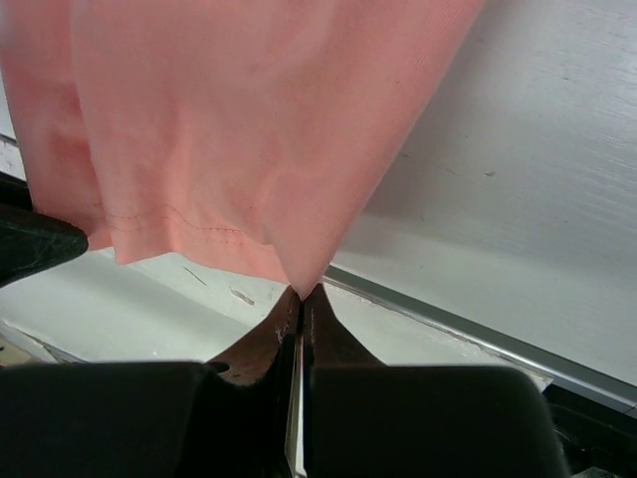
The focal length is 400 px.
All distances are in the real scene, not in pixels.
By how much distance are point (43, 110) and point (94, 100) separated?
0.96 inches

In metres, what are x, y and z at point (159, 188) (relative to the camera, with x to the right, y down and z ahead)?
(-0.066, -0.022, 0.161)

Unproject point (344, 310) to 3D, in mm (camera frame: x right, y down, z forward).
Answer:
(14, 38, 220)

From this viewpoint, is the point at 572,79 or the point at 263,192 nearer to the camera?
the point at 572,79

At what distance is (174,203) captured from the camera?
16.6 cm

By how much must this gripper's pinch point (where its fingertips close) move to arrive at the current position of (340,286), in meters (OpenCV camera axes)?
(0.016, 0.004, 0.061)

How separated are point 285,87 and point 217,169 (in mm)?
44

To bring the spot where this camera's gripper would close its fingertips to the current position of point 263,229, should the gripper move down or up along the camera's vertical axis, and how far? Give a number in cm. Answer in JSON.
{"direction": "up", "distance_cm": 2.4}

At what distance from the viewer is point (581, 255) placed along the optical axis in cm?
13.8

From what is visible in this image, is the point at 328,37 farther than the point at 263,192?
No

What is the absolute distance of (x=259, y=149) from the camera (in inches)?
5.50

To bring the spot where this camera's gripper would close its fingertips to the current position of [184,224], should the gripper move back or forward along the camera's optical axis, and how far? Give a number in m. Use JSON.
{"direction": "forward", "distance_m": 0.022}

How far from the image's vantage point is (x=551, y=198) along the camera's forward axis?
0.129 metres

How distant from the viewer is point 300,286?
13.7 centimetres

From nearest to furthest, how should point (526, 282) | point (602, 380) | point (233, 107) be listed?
point (233, 107)
point (526, 282)
point (602, 380)

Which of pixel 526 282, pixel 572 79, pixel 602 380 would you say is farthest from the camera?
pixel 602 380

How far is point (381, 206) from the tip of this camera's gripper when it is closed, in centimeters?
4.7

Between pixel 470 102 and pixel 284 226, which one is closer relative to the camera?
pixel 470 102

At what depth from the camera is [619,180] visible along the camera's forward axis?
0.116 meters

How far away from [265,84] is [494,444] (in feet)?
0.397

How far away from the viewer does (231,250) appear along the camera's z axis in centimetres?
17.0

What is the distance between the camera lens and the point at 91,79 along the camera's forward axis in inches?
5.44

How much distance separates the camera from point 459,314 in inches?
7.32

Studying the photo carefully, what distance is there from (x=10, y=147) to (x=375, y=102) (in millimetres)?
264

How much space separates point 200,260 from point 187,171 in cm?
4.2

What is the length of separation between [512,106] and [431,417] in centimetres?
11.0

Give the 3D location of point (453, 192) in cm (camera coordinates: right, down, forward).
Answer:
(4.8, -1.8, 14.3)
